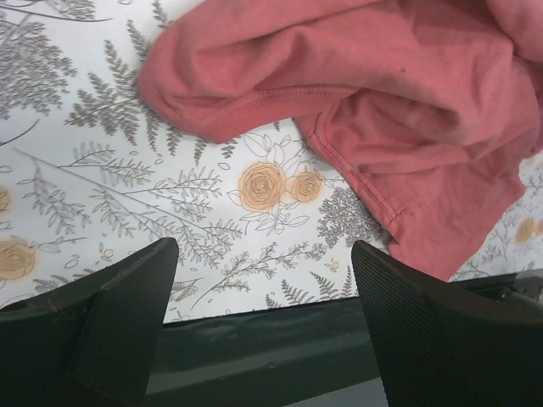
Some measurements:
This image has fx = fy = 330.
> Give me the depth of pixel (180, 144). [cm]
22.7
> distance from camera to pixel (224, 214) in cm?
25.6
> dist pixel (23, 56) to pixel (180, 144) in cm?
9.6
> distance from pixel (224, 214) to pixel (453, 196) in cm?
25.9
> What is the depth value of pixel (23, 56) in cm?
17.9
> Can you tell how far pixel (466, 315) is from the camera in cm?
6.6
